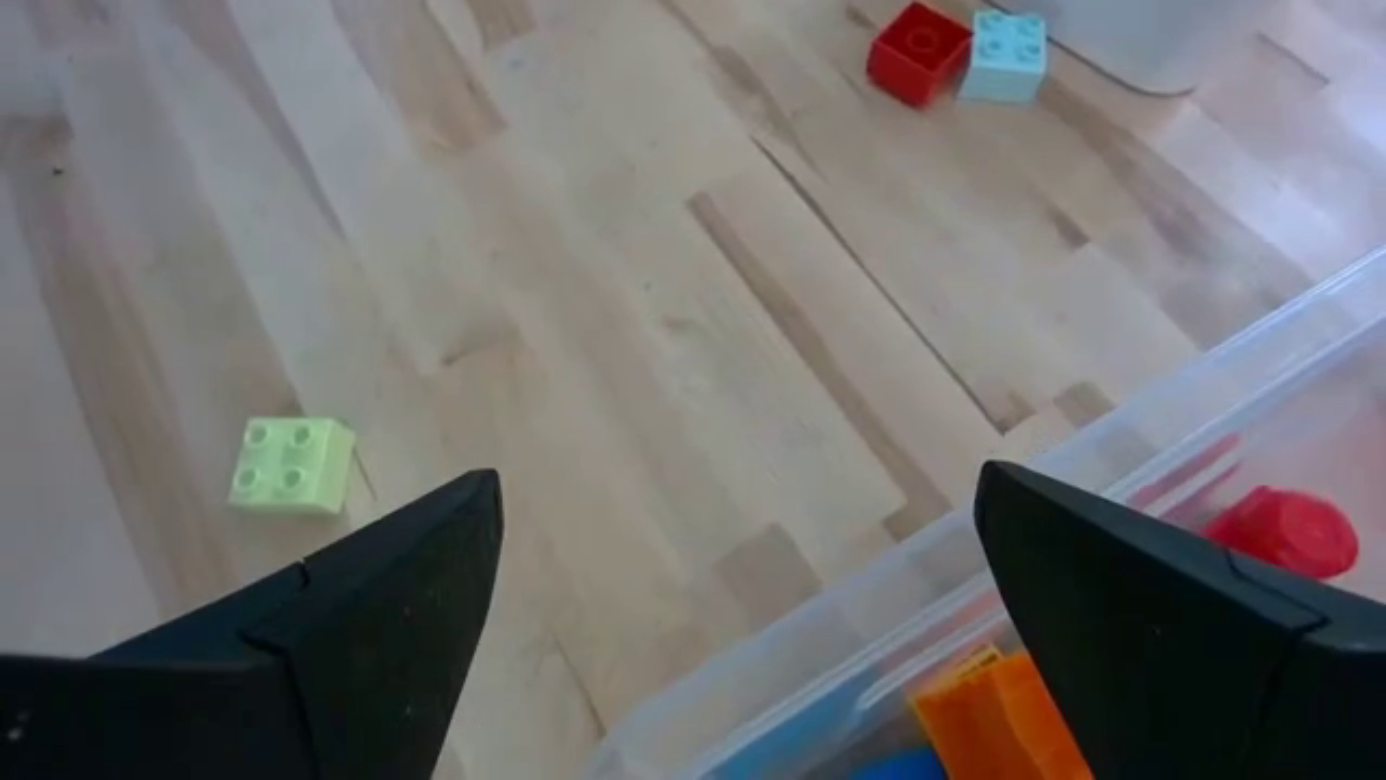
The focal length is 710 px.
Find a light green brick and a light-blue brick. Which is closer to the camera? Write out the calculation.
Light green brick: pixel (295, 447), depth: about 25.1 cm
Light-blue brick: pixel (1008, 63), depth: about 30.1 cm
Comparison: 25.1 < 30.1
Answer: light green brick
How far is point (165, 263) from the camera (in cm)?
30.6
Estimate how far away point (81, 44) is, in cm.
35.6
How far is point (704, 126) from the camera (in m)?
0.320
